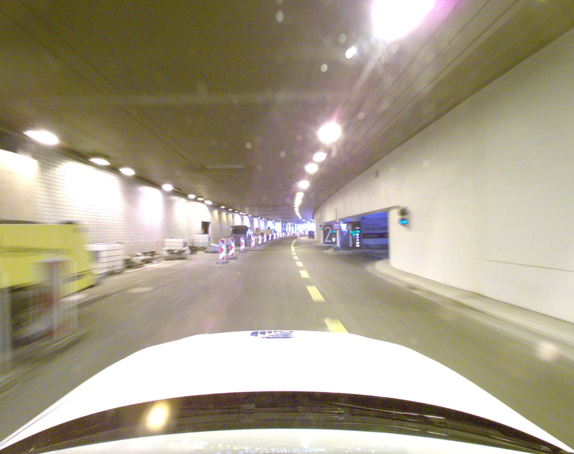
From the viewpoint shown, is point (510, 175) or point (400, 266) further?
point (400, 266)

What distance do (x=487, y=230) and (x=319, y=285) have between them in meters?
4.03

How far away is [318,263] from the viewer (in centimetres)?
1245

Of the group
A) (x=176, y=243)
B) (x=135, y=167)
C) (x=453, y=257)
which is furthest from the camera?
(x=176, y=243)

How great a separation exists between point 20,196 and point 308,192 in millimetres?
15008

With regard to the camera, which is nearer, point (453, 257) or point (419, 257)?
point (453, 257)

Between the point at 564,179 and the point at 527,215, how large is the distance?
80 cm

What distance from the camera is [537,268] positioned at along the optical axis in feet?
15.7

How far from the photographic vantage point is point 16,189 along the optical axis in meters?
6.89

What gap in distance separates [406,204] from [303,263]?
5.27 metres

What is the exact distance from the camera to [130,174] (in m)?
12.8

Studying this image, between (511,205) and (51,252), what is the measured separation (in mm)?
8111

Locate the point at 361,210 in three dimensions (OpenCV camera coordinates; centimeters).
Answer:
(378, -83, 1400)

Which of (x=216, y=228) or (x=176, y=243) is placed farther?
(x=216, y=228)

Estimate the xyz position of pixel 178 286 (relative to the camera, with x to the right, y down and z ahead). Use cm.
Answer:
(-311, 165, 724)

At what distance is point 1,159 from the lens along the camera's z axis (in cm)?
651

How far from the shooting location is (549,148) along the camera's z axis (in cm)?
455

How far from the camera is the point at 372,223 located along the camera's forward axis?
803 inches

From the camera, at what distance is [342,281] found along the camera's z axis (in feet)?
26.8

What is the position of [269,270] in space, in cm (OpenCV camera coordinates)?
(-73, 169, 1025)

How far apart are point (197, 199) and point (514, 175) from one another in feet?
71.6

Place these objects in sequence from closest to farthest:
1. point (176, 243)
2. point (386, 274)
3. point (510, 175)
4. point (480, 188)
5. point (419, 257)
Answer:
point (510, 175) < point (480, 188) < point (419, 257) < point (386, 274) < point (176, 243)

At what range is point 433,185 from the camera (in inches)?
303
